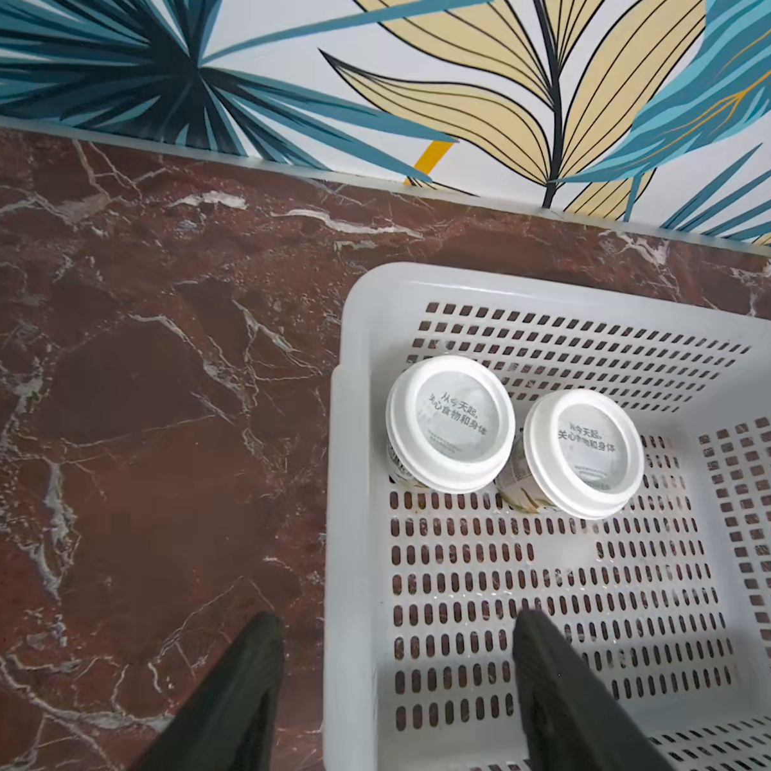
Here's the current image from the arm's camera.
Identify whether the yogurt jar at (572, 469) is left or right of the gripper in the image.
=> right
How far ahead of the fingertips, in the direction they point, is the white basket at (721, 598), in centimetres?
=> 15.9 cm
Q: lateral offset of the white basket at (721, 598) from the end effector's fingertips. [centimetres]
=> 24.5 cm right
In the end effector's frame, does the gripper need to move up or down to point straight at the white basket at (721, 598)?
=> down
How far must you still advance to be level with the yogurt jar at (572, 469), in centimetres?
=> 13.6 cm
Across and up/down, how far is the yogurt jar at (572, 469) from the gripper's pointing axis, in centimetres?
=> 9.9 cm right, 6.4 cm down
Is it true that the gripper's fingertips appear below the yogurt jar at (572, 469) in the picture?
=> yes
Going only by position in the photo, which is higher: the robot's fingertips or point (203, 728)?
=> the robot's fingertips
